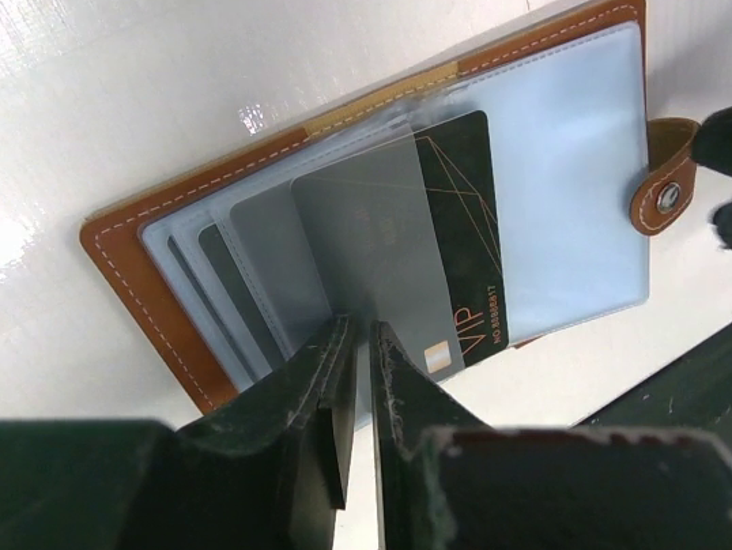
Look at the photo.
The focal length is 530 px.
- Work out how far the grey card at x=350, y=243 is from the camera's viewpoint. (in inches)
- 5.4 in
- What is the depth value of the card holder at x=574, y=154? (in inches)
- 5.8 in
- What distance is pixel x=270, y=379 from the camera at? (in inches)
- 3.8 in
- Which lies at the greater depth: pixel x=422, y=323 or pixel x=18, y=308?
- pixel x=422, y=323
